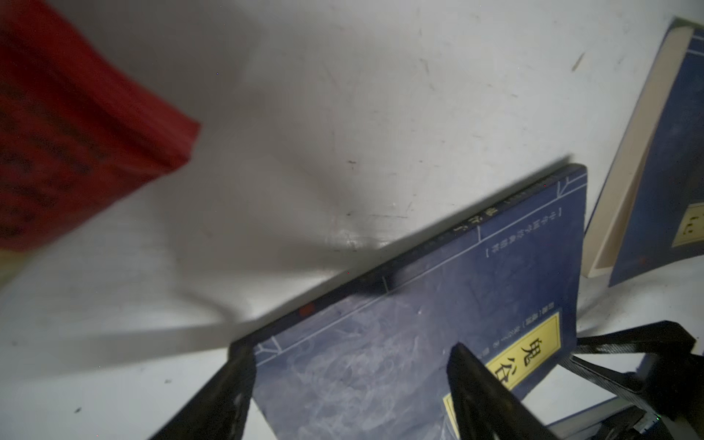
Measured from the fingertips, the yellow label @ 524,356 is 0.127 m away.
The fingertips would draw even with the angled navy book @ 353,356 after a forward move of 0.007 m.
